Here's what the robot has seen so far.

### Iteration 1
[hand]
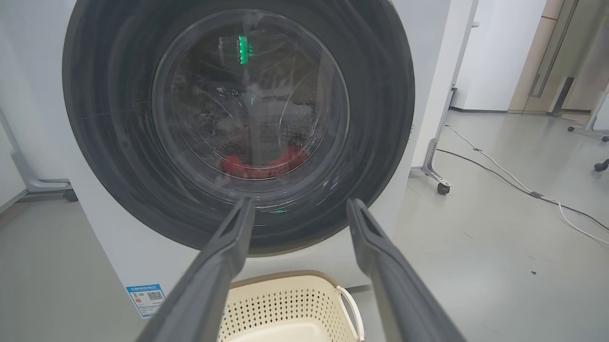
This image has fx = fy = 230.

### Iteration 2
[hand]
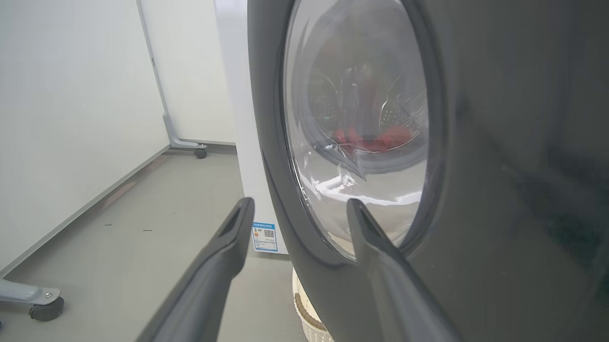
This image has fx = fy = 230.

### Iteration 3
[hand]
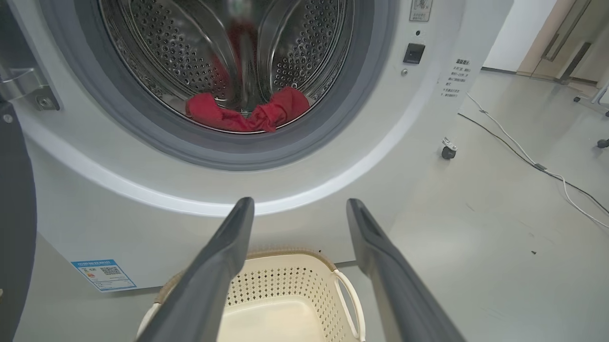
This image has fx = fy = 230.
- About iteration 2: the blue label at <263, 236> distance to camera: 61.5cm
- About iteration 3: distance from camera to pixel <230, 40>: 51.9cm
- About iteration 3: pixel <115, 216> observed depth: 29.9cm
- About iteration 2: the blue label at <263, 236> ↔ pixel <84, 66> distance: 80.3cm
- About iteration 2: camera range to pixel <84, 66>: 70.3cm
